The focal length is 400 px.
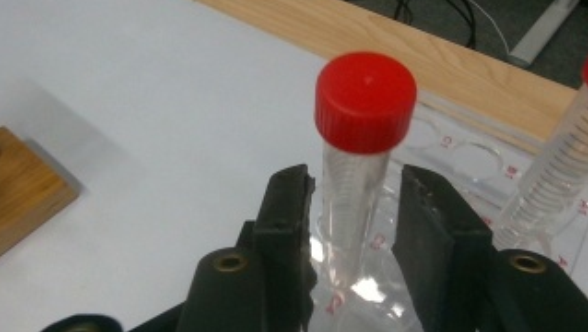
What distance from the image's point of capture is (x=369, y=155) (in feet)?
0.275

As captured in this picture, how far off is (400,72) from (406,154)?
0.069m

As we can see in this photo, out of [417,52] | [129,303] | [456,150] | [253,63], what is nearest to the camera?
[456,150]

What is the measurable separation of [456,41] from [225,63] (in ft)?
3.954

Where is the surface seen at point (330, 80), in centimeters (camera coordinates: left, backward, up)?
(-0.8, -8.1, 1.7)

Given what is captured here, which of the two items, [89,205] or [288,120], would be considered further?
[288,120]

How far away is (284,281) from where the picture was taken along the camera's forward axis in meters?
0.075

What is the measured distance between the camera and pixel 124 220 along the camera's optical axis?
216 millimetres

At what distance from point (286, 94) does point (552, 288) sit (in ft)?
0.726

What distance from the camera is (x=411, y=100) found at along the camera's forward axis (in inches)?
3.08

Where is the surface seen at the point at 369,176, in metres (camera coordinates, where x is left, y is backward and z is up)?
(-0.017, -0.091, -0.002)

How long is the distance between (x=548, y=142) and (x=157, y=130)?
0.699 feet

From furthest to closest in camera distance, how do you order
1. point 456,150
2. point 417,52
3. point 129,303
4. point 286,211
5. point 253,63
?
point 417,52
point 253,63
point 129,303
point 456,150
point 286,211

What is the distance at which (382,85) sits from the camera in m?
0.079

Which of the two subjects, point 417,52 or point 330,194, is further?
point 417,52

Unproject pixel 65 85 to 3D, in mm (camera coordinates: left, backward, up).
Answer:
(158, -286, 55)

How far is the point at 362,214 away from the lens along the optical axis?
0.087m

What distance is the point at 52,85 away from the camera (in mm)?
287

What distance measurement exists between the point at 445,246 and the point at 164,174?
0.191 metres

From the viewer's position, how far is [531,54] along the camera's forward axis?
1.180 meters

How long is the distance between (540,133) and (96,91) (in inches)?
11.83

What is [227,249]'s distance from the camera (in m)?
0.074

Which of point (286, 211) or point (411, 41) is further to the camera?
point (411, 41)
